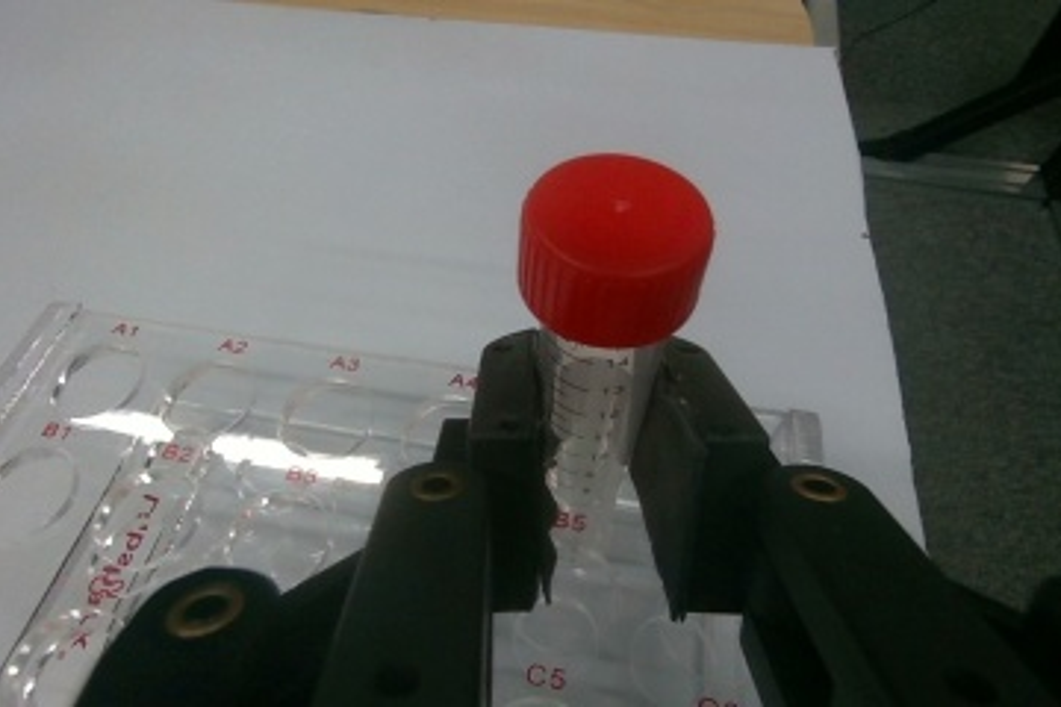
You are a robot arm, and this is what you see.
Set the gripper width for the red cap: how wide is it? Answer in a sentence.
From the image, the width of the red cap is estimated at 1.7 centimeters.
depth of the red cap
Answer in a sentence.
The z-distance from the camera to the red cap is 5.6 centimeters.
